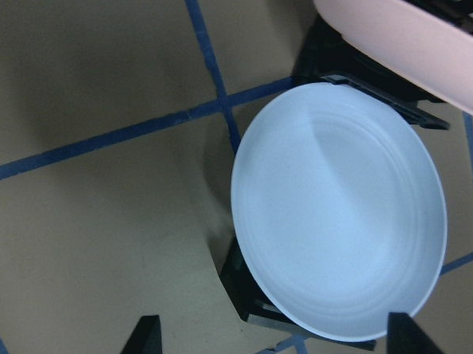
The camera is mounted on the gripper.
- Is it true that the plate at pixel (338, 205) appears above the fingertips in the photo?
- Yes.
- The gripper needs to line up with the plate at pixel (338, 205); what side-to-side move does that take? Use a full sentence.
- Relative to the jaws, the side-to-side position of the plate at pixel (338, 205) is 2.8in to the right.
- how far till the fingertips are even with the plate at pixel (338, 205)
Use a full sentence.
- For the fingertips to be even with the plate at pixel (338, 205), the arm must advance 6.7in.
